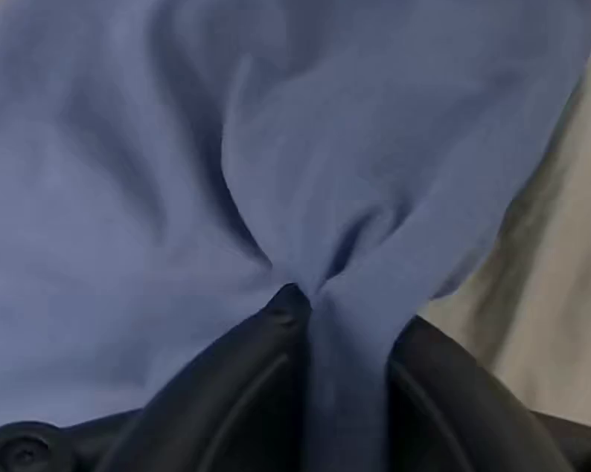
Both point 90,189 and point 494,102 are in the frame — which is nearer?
point 494,102

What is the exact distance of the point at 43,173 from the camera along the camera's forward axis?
0.170 meters

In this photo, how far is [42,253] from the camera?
17.4cm

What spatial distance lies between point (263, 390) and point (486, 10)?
16.6cm

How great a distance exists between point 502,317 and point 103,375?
0.157 metres

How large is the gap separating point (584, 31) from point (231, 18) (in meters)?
0.161

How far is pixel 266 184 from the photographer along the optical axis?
0.500 feet

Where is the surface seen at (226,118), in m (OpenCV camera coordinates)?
(-0.027, -0.045, 0.158)

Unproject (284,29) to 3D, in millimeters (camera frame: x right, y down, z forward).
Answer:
(-5, -83, 157)

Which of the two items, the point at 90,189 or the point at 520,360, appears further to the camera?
the point at 90,189

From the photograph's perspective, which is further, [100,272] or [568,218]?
[100,272]

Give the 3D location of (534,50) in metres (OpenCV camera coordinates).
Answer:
(0.100, -0.072, 0.144)

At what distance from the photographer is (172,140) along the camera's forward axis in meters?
0.159

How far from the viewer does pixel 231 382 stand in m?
0.076

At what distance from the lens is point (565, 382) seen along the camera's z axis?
0.454 ft

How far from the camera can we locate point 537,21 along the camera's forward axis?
14.4 cm

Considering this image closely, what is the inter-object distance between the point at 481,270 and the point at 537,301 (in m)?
0.026

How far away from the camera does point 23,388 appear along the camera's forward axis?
0.554ft

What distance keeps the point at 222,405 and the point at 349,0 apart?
15.7 cm

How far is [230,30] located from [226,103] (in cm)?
3.3

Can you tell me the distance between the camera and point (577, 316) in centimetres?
14.0
